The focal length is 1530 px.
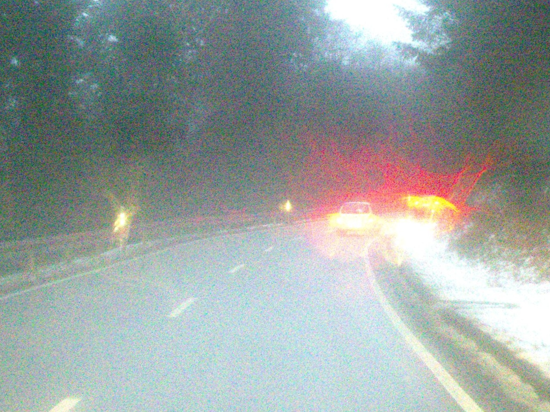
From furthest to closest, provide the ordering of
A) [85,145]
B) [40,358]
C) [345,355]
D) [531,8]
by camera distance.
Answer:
[85,145] > [531,8] > [345,355] > [40,358]

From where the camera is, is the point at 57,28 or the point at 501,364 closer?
the point at 501,364

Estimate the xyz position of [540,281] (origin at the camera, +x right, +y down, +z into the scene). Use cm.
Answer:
(461, 131, 2648)

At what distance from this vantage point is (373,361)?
14902 millimetres

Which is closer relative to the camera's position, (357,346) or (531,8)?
(357,346)

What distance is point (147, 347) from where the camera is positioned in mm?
15752

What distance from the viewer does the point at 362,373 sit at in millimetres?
13495

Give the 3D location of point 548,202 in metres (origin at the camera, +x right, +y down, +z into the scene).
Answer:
(6.07, -0.08, 33.80)

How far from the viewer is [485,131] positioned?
2282 inches

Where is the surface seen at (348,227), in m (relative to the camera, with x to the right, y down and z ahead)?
(2.96, 0.87, 61.57)

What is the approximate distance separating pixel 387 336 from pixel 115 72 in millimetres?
41854

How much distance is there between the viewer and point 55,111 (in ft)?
193

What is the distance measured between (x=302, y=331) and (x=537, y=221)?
45.5ft

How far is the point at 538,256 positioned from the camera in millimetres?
29912

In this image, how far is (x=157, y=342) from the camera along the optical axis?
16.6m

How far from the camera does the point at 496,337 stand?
54.1ft

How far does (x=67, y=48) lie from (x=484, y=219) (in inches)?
729

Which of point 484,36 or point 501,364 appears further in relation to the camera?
point 484,36

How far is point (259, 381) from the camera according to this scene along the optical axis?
42.8ft

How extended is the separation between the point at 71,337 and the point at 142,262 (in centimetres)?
2030

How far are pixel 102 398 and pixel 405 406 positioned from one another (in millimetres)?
2356

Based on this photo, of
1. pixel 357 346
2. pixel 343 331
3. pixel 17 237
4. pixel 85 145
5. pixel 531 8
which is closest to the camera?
pixel 357 346

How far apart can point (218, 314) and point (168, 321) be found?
5.14ft
